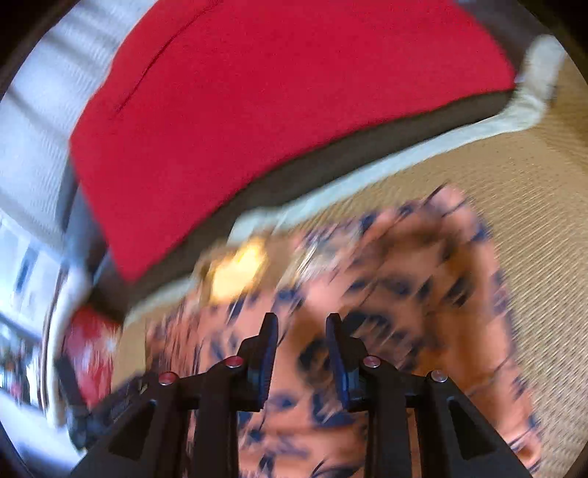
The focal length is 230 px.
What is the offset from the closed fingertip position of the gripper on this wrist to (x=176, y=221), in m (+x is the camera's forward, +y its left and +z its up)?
(0.198, 0.196, 0.093)

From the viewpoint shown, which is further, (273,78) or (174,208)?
(174,208)

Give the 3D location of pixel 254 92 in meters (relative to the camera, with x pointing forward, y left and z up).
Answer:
(0.212, 0.050, 0.194)

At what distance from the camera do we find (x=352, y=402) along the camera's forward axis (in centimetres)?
6.6

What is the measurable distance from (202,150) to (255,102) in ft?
0.32

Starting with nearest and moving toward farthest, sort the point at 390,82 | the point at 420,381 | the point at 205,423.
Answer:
1. the point at 205,423
2. the point at 420,381
3. the point at 390,82

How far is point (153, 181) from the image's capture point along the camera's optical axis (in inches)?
11.85

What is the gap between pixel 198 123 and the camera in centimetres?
24.2

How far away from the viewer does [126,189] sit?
32.4 centimetres

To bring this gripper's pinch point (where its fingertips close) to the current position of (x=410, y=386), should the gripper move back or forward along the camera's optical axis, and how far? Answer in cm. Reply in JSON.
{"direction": "back", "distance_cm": 6.2}

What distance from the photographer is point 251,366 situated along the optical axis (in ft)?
0.26

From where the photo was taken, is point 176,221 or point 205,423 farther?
point 176,221

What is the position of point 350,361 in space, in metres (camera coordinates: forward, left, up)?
(0.081, -0.021, -0.041)

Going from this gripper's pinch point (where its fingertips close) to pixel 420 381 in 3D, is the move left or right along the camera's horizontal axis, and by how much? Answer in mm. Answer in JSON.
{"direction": "right", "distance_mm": 47}

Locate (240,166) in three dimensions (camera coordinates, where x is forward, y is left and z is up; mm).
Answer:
(262, 70, 114)

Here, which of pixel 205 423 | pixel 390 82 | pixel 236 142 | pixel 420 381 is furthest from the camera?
pixel 236 142

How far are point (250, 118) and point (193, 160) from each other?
102 mm

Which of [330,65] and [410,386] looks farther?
[330,65]

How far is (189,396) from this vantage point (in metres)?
0.06

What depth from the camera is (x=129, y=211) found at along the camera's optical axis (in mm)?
343

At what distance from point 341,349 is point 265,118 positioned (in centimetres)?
24.9

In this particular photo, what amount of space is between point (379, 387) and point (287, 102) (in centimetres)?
26.6

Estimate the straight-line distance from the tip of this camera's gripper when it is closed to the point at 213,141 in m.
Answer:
0.25

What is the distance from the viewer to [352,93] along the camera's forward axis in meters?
0.19

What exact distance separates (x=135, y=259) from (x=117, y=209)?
116 mm

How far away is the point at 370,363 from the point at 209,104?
1.031 feet

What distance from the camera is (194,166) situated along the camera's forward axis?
27.3 centimetres
